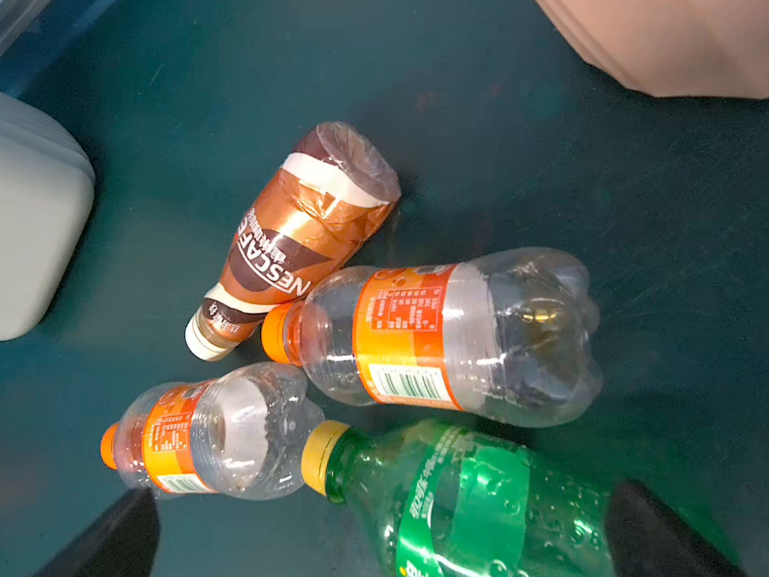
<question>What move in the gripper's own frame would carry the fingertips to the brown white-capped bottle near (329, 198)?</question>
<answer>left by 0.01 m; up by 0.01 m; forward by 0.14 m</answer>
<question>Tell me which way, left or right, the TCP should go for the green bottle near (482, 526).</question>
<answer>right</answer>
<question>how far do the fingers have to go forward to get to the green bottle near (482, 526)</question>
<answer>roughly 0.04 m</answer>
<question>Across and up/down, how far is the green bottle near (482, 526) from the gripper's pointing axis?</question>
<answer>right by 0.04 m; down by 0.06 m</answer>
